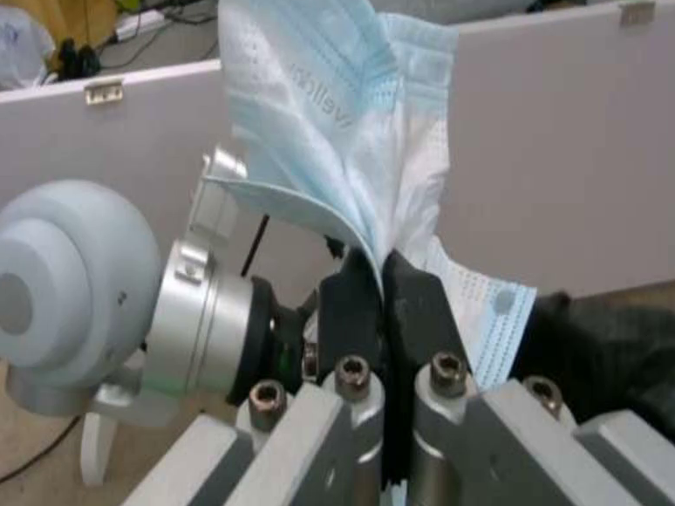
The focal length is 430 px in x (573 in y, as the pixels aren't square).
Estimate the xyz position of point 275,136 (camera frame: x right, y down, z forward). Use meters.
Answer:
(-0.019, -0.026, 0.128)

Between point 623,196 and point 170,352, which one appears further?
point 623,196

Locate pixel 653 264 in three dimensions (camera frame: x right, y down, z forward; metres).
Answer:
(0.583, 0.017, 0.783)

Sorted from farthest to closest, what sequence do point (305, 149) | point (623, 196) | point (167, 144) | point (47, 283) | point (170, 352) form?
point (623, 196) → point (167, 144) → point (170, 352) → point (47, 283) → point (305, 149)

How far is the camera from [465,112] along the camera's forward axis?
0.598 m

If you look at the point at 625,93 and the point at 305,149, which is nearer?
the point at 305,149

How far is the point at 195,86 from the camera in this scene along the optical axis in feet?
1.744

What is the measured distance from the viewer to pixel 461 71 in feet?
1.865

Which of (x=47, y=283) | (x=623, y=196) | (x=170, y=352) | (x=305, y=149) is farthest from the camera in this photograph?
(x=623, y=196)

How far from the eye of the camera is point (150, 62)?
1.821m

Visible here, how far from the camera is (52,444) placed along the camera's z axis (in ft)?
2.315

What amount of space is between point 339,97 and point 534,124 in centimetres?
57.5

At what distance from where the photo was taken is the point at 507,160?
25.26 inches

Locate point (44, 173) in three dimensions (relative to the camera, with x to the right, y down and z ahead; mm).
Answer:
(-383, -78, 552)

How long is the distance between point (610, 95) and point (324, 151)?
2.124 ft

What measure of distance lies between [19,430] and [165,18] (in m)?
1.836

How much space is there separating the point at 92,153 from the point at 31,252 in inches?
14.64

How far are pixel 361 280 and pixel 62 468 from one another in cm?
76.3

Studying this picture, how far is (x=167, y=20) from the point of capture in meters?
2.145

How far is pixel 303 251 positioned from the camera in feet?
2.180

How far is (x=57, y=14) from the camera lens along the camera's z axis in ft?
5.766

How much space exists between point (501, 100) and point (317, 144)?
543 millimetres

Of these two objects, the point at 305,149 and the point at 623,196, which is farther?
the point at 623,196
